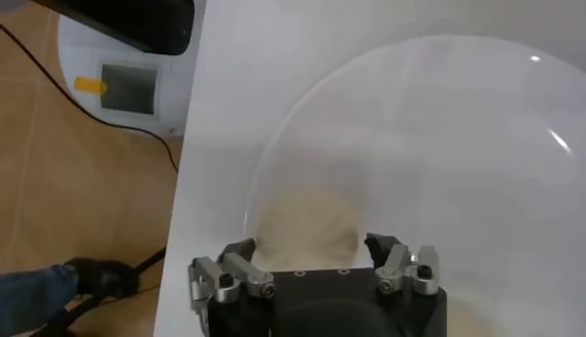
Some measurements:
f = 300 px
How far back from the lens is the plate at (x=439, y=137)? Round it.

In camera coordinates, the plate at (x=439, y=137) has a depth of 24 cm.

Work out how far the surface at (x=317, y=61) is from the camera's viewpoint. Round it.

The depth of the surface at (x=317, y=61) is 27 cm.

Check whether the distance from the camera to the bun at (x=307, y=227) is below 10 cm. Answer yes or no.

No.

What's the spatial distance between the bun at (x=307, y=227) and the plate at (x=439, y=137)? Round it.

The estimated distance from the plate at (x=439, y=137) to the bun at (x=307, y=227) is 13 cm.

Measure the straight-line distance from the surface at (x=391, y=86) to the surface at (x=147, y=31). Round it.

The distance from the surface at (x=391, y=86) to the surface at (x=147, y=31) is 74 cm.

Is it the case that the surface at (x=168, y=305) is closer to the camera than the surface at (x=136, y=52)? Answer yes or no.

Yes.

the depth at the surface at (x=391, y=86)? Round it.

The surface at (x=391, y=86) lies at roughly 24 cm from the camera.

depth of the surface at (x=3, y=168)
Round it.

The camera sees the surface at (x=3, y=168) at a depth of 113 cm.

